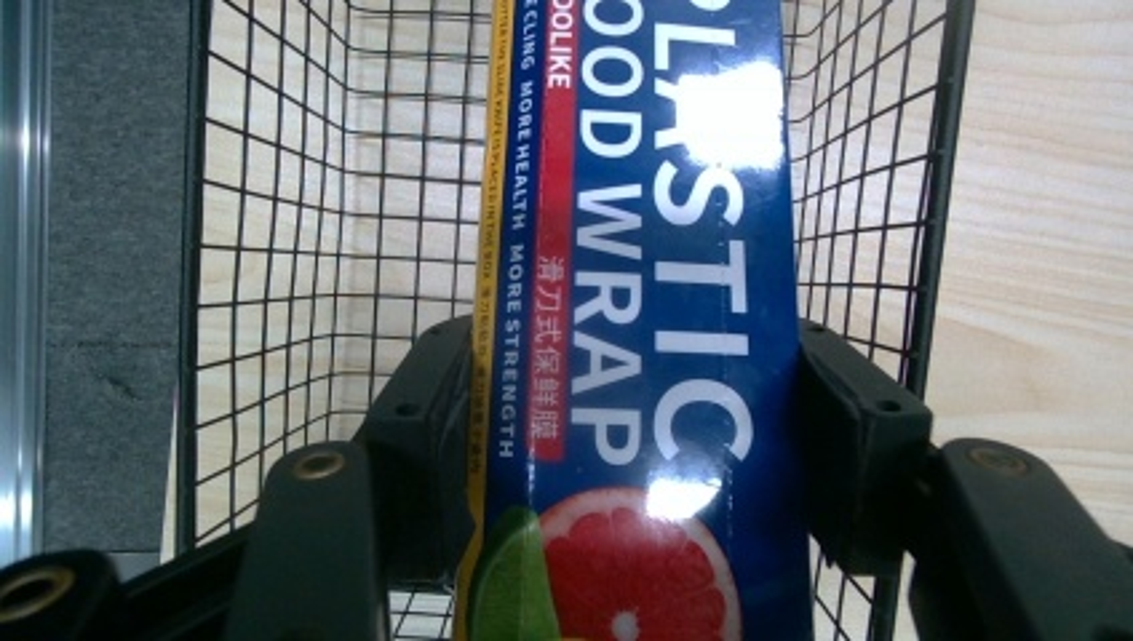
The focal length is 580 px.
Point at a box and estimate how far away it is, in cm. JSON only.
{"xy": [639, 543], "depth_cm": 7.6}
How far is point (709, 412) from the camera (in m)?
0.081
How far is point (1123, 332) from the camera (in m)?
0.194
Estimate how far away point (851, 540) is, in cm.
7.4
